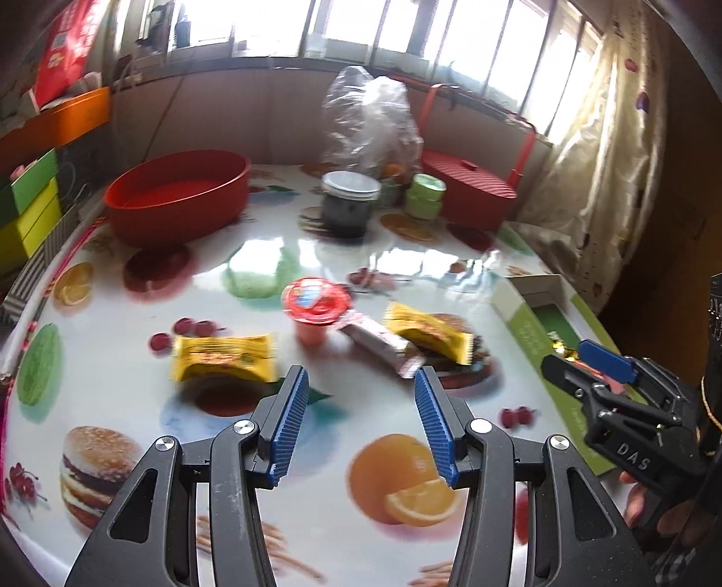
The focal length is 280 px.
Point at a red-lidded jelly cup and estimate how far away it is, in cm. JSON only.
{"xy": [316, 307], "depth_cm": 19.4}
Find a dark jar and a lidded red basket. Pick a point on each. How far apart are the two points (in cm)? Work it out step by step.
Dark jar: pixel (350, 203), depth ≈ 31.6 cm
Lidded red basket: pixel (469, 185), depth ≈ 39.3 cm
Offset across the image ≈ 20.1 cm
Depth offset = 39.3 - 31.6 = 7.7 cm
Distance = √(offset across the image² + depth offset²) = √(20.1² + 7.7²) = 21.5 cm
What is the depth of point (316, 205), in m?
0.380
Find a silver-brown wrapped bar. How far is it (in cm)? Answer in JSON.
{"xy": [384, 346], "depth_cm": 21.3}
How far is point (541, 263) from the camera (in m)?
0.427
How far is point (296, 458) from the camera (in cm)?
15.5
